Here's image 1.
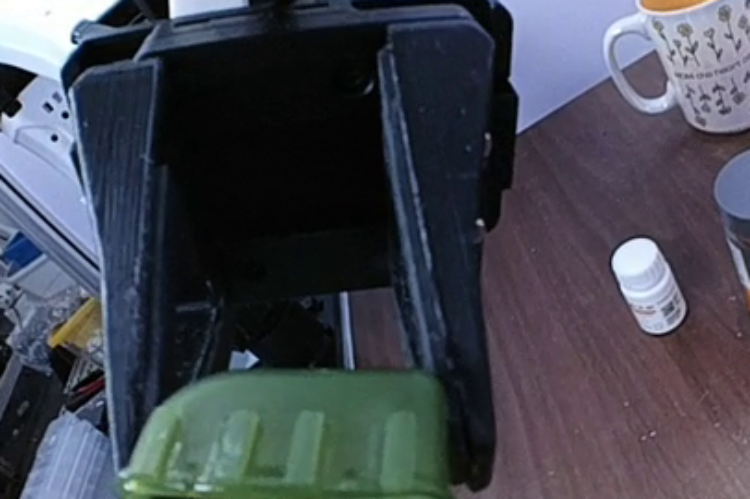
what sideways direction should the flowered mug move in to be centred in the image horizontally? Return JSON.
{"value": "left"}
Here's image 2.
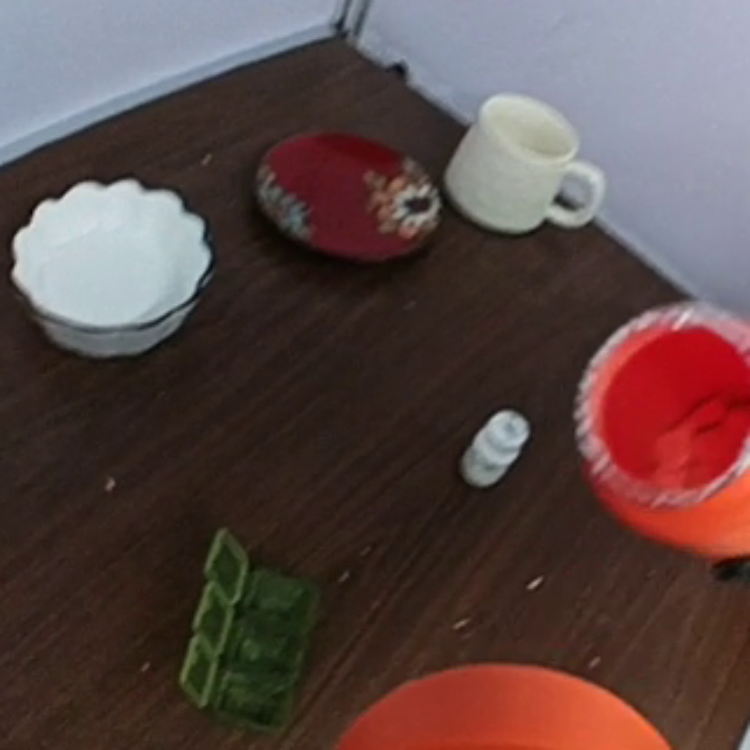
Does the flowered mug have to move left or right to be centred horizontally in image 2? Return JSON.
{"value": "left"}
